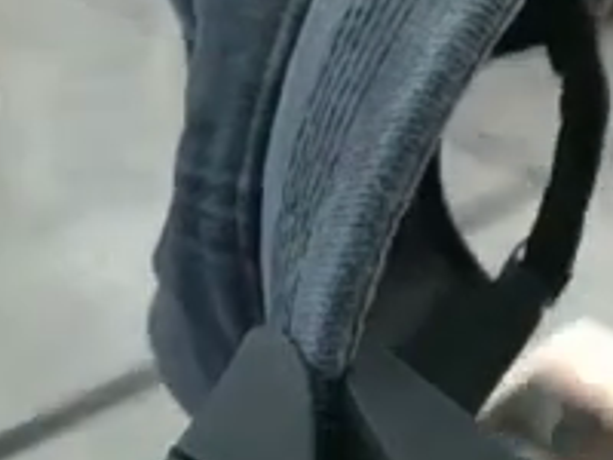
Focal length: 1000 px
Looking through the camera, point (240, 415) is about 8.4 cm away.
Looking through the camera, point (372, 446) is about 8.2 cm away.
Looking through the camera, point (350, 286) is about 10.2 cm away.
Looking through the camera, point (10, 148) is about 324.1 cm away.
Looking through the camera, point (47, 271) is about 254.1 cm away.
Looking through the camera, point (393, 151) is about 10.3 cm away.
